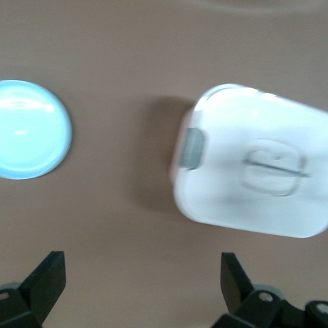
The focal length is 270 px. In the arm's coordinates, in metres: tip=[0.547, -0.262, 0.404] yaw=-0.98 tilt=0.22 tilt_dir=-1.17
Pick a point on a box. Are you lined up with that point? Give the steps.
Box: at (260, 171)
Going straight down, the gripper lands at: (113, 173)
Offset right in the picture ~ 0.255 m
Offset up in the picture ~ 0.011 m
Picture right, in the arm's axes = (cos(yaw), sin(yaw)) = (cos(-0.98), sin(-0.98)) = (0.557, -0.830)
Picture up, in the arm's axes = (-sin(yaw), cos(yaw)) = (0.830, 0.557)
Move = offset right * picture right + offset up * picture up = 0.255 * (0.557, -0.830) + 0.011 * (0.830, 0.557) = (0.151, -0.206) m
Goal = tip + move = (0.547, -0.262) + (0.151, -0.206) = (0.698, -0.468) m
Distance to move = sqrt(0.151**2 + (-0.206)**2) = 0.255 m
Lined up (within 0.02 m)? 0.255 >= 0.02, so no
